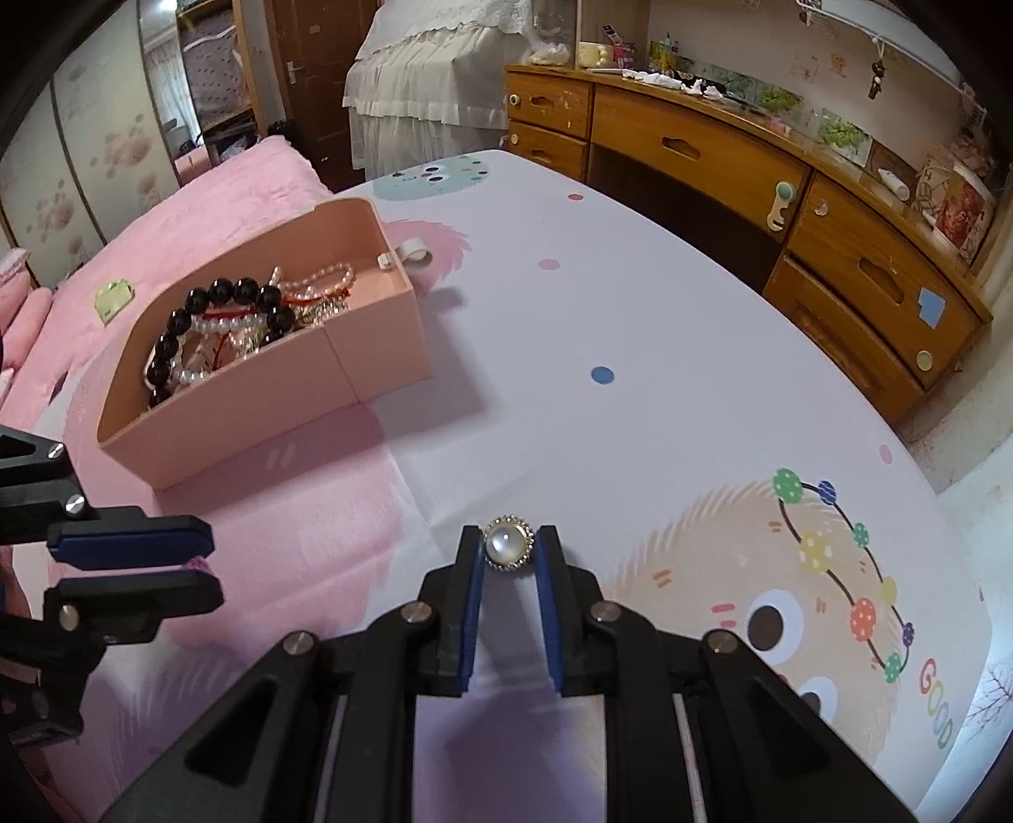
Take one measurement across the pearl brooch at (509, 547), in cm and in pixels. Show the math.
Physical size: about 1.9 cm
Opposite edges: (507, 516), (511, 571)
Size in pixels = sqrt((511 - 507)^2 + (571 - 516)^2) = 55 px
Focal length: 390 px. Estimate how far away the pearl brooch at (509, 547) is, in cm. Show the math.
Distance from the camera = focal length * physical size / size in pixels = 390 * 1.9 / 55 = 13.5 cm
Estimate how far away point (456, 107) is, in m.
0.823
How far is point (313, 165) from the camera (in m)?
2.224
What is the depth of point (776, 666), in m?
0.099
